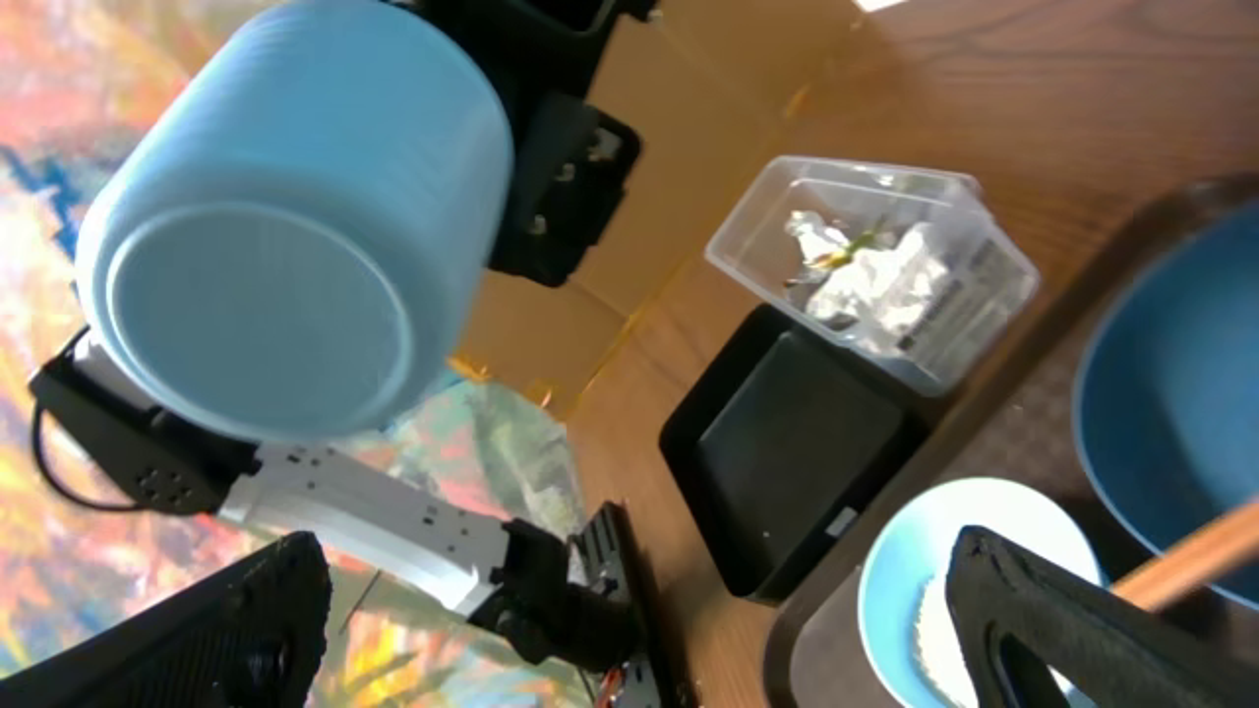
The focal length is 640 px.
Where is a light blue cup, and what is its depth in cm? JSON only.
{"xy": [290, 225], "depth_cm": 9.4}
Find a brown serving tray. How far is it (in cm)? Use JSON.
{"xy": [1004, 439], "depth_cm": 38.0}
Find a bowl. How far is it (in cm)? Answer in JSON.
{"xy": [994, 502], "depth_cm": 32.1}
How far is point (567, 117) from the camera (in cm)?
20.7
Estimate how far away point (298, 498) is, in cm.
44.4
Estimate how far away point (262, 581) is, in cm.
8.4
